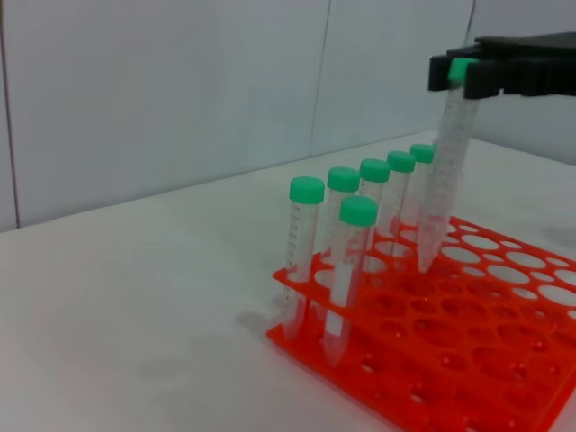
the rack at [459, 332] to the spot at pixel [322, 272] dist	9.5 cm
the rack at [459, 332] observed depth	32.0 cm
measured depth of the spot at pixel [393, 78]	82.6 cm
